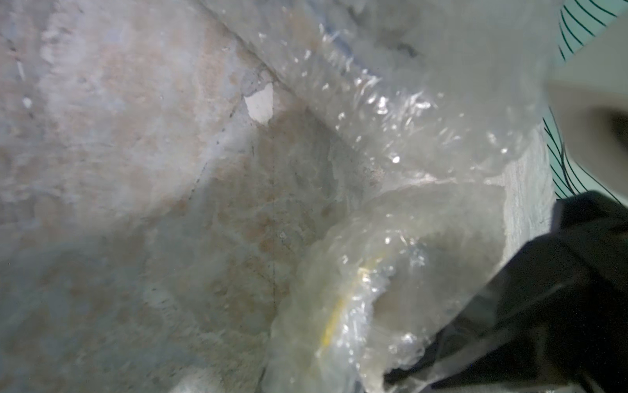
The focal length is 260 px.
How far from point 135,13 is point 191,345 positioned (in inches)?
4.61

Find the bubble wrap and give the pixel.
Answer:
(402, 137)

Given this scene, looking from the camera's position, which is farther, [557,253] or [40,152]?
[557,253]

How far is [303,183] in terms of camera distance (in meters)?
0.14

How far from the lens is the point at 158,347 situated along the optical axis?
92 millimetres

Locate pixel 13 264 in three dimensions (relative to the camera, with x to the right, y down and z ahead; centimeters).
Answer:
(-8.6, 1.8, 7.2)

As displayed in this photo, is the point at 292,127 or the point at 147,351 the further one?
the point at 292,127

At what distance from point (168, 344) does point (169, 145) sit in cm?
6.9

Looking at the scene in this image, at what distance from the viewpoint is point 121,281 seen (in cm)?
8.7

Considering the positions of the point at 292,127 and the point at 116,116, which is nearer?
the point at 116,116

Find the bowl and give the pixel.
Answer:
(335, 316)

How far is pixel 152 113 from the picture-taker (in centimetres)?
9.6

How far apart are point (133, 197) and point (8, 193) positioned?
30 millimetres

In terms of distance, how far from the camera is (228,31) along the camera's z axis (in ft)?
0.38

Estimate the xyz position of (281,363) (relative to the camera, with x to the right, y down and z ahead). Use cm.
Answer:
(-1.0, 4.7, 7.7)

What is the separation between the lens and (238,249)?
0.372 ft

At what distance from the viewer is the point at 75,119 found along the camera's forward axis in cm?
8.2

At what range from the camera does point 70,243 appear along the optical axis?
8.0cm

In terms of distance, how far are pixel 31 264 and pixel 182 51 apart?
0.08 metres
